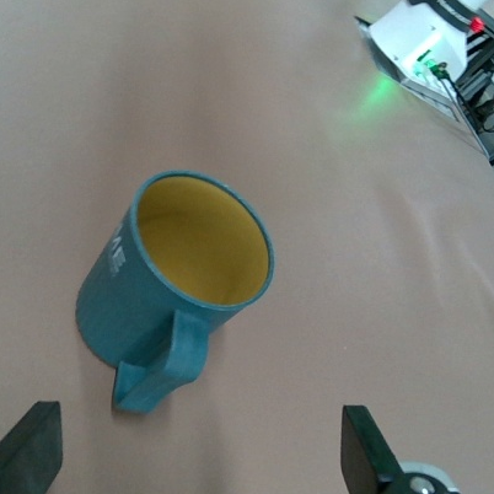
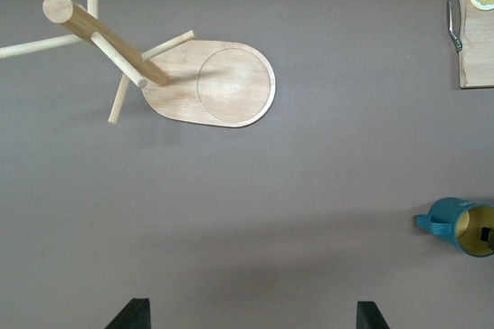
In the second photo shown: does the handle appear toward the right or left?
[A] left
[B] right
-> B
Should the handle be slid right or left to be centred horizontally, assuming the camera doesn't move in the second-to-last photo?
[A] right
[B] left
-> A
